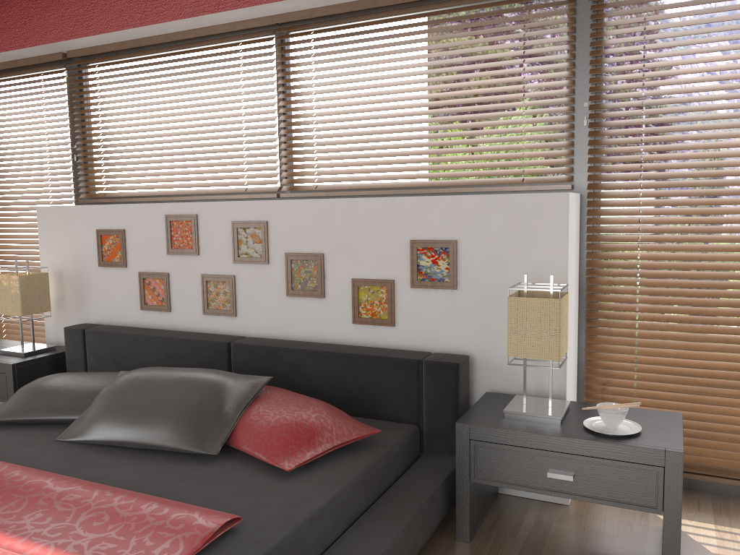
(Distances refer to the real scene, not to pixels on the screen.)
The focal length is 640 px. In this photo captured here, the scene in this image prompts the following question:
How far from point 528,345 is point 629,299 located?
651 mm

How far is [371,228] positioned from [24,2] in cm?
254

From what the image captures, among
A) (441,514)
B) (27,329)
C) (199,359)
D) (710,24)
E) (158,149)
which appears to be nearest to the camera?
(441,514)

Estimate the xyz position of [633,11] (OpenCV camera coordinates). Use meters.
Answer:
(1.01, -1.02, 2.47)

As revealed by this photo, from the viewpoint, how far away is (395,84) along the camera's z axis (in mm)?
2909

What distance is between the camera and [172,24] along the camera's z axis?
3.25 meters

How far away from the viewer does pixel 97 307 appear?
3487 millimetres

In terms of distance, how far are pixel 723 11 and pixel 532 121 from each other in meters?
0.78

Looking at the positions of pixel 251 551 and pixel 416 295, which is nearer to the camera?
pixel 251 551

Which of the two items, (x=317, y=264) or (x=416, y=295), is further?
(x=317, y=264)

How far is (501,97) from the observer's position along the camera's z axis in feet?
8.91

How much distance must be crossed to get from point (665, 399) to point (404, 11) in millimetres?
1977

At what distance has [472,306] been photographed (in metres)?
2.58

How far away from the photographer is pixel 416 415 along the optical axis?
8.29 feet

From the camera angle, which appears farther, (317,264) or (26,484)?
(317,264)

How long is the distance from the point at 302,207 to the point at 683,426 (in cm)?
182

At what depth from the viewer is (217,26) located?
10.7 feet

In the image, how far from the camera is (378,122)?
298 cm

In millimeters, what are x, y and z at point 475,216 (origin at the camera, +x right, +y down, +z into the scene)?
(416, -241, 2533)

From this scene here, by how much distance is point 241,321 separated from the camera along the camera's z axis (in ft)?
10.1

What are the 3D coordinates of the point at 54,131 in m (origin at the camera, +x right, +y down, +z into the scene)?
(-1.92, -0.88, 3.89)

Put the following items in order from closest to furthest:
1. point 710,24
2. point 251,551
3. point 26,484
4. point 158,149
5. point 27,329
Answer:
point 251,551 < point 26,484 < point 710,24 < point 158,149 < point 27,329

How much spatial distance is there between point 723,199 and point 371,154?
58.2 inches
